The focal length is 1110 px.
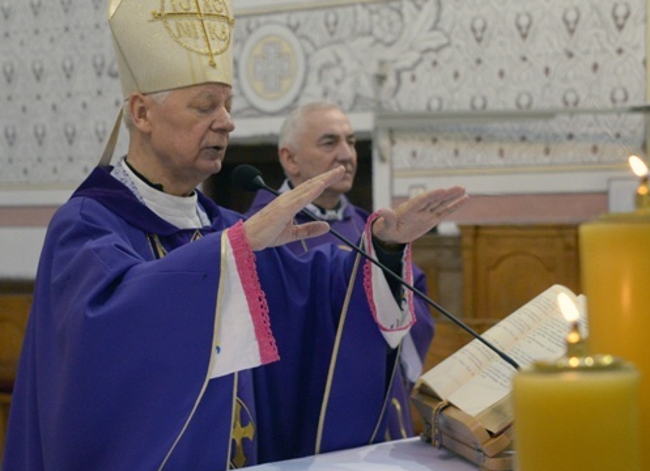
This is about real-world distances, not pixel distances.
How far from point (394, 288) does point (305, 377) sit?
33 cm

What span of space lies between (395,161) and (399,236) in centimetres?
488

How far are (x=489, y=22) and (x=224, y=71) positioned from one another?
4.41 metres

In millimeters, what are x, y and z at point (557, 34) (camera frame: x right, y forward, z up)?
(1426, 6807, 1230)

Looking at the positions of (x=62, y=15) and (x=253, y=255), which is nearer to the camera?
(x=253, y=255)

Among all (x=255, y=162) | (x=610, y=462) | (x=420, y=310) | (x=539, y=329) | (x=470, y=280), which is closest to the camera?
(x=610, y=462)

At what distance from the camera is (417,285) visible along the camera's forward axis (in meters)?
3.78

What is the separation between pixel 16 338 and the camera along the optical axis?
7.70 meters

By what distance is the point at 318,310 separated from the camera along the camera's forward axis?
2.67 metres

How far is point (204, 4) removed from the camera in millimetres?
3007

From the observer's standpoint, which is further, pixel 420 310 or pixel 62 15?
pixel 62 15

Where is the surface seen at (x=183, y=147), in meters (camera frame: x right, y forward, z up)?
(-0.34, 2.71, 0.21)

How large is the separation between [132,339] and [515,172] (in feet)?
16.7

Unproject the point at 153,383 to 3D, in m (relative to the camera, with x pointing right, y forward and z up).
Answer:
(-0.33, 2.12, -0.28)

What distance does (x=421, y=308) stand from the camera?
3740mm

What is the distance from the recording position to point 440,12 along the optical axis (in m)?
7.14

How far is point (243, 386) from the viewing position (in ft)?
8.41

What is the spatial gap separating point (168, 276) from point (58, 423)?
413 millimetres

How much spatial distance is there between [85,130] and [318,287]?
624 centimetres

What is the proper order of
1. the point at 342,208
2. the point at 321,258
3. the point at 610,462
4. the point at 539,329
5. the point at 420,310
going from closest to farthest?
the point at 610,462, the point at 539,329, the point at 321,258, the point at 420,310, the point at 342,208

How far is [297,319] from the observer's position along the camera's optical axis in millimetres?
2642

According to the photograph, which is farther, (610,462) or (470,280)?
(470,280)

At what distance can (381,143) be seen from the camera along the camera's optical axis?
734 centimetres
